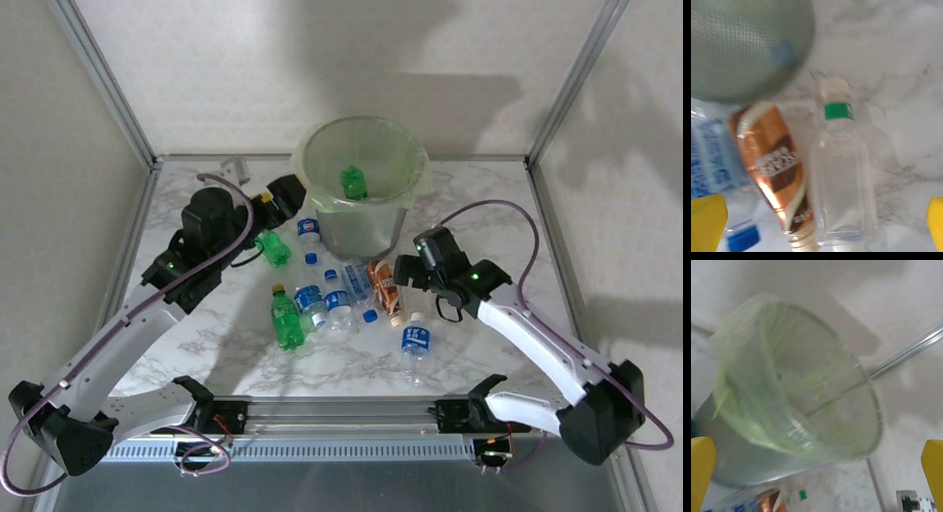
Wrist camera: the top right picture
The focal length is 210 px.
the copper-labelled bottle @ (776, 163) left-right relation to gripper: Left.
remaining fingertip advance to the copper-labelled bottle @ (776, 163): 9.8 cm.
